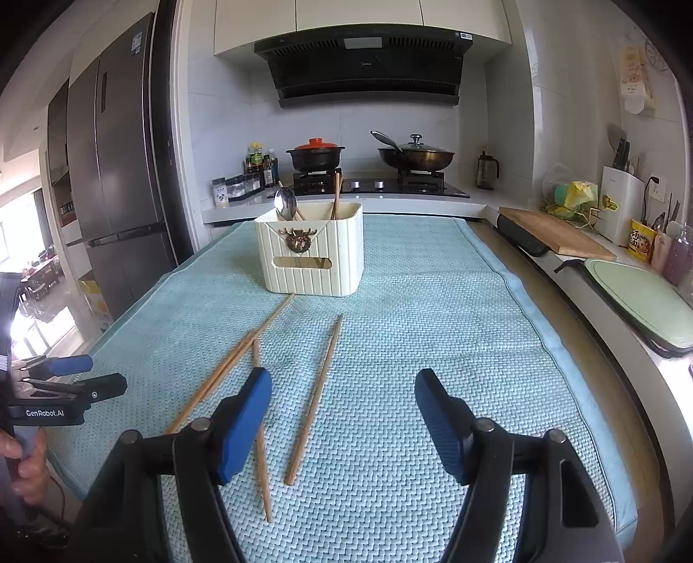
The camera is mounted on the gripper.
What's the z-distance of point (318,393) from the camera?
Depth: 25.8 cm.
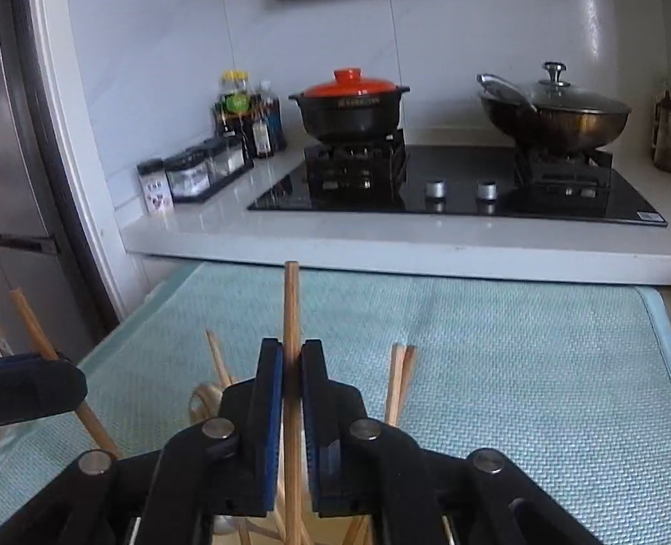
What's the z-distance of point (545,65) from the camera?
Depth: 61.7 cm.
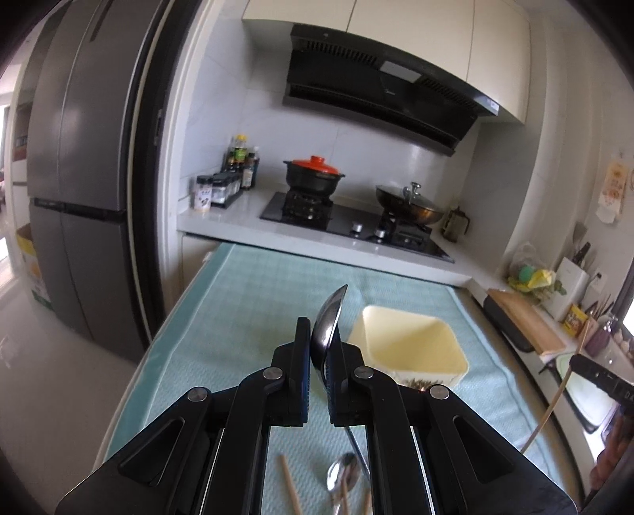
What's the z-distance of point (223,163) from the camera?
Depth: 96.2 cm.
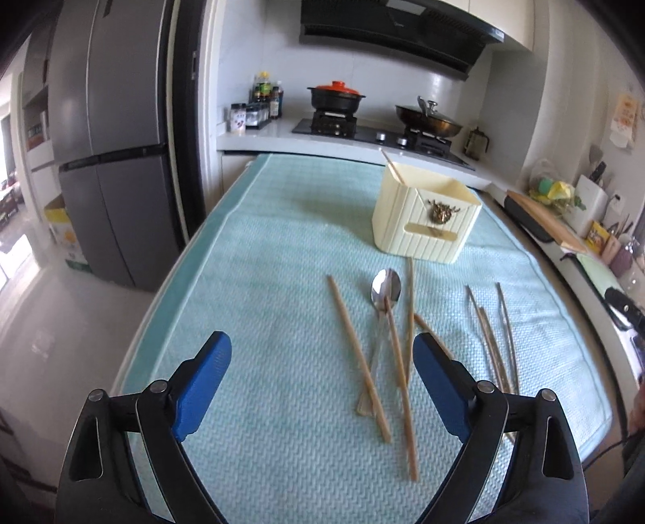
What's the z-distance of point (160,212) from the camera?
Depth: 82.1 cm.
